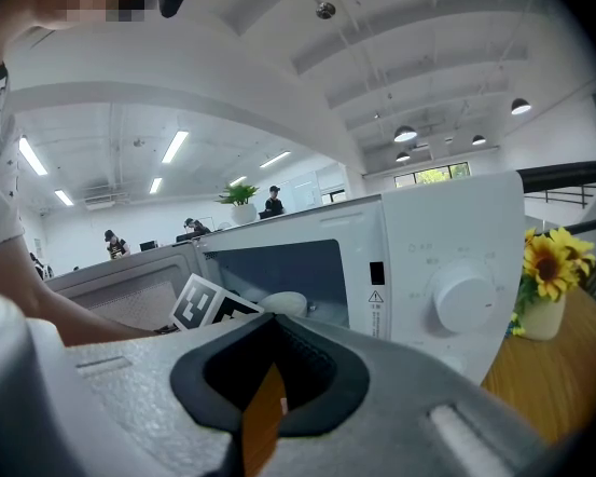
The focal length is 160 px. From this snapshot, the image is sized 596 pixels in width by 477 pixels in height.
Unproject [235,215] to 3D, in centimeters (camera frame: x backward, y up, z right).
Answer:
(-34.9, 5.3, -14.2)

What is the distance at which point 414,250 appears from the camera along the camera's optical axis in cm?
9.5

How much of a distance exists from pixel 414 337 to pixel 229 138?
4715mm

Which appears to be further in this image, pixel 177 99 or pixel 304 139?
pixel 304 139

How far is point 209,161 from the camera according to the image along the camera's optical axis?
4.135 meters

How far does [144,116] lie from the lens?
5.775 feet

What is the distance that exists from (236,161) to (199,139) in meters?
1.598

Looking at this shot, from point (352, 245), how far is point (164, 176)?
5834 millimetres

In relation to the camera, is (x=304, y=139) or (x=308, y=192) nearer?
(x=304, y=139)

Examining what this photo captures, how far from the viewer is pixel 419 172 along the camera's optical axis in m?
4.750

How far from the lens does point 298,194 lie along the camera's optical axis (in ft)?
17.084

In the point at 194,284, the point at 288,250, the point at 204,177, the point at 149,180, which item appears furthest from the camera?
the point at 204,177

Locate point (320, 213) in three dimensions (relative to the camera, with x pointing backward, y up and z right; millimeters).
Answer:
(-154, 24, 22)

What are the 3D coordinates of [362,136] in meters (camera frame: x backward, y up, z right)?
(-4.625, 3.250, 2.152)

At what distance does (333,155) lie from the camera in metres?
3.482

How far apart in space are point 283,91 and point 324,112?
58.31 inches

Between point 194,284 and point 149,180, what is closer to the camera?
point 194,284

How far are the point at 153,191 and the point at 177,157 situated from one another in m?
1.697

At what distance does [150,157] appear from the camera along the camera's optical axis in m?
2.871

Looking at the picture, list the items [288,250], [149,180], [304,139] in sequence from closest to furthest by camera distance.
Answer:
[288,250]
[304,139]
[149,180]

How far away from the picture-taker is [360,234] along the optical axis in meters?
0.141

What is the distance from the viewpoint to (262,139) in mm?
4049

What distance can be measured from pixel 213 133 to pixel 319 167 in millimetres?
3134
